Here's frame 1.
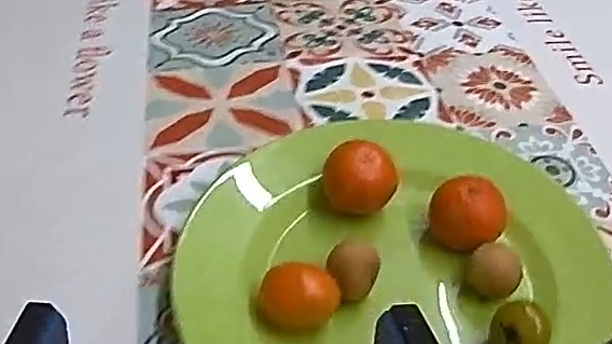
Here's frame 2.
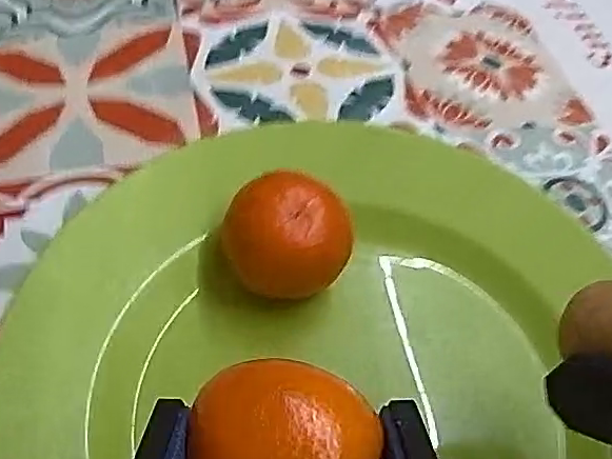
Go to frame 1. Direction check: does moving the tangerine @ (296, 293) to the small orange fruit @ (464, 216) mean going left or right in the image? Right
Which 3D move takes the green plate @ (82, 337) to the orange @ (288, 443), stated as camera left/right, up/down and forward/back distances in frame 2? 0.061 m right, 0.006 m down, 0.083 m back
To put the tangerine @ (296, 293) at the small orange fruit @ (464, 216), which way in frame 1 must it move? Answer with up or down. Up
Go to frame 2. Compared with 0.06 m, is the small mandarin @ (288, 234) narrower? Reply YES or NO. YES
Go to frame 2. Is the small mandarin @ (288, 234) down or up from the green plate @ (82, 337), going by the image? Up
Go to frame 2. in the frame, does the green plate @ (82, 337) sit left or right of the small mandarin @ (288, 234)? Left
